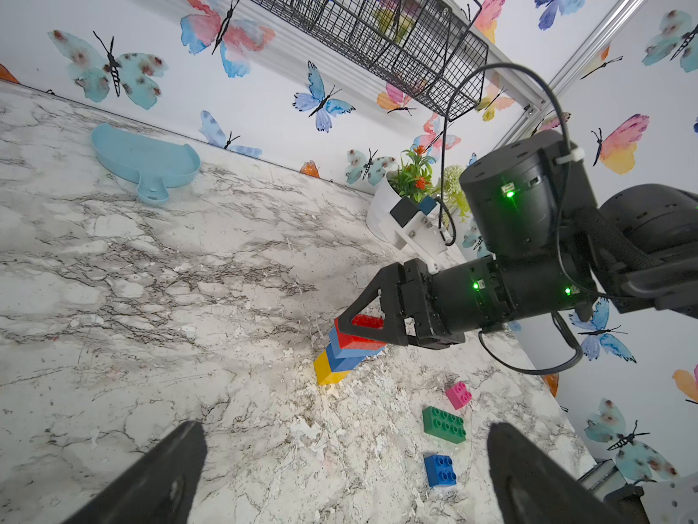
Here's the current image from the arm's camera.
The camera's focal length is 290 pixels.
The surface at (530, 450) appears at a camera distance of 8cm.
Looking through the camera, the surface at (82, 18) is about 45cm away.
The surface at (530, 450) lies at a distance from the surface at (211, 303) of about 38cm.
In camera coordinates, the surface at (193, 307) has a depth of 37cm.
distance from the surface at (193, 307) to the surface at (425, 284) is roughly 29cm
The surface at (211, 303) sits 38cm from the camera.
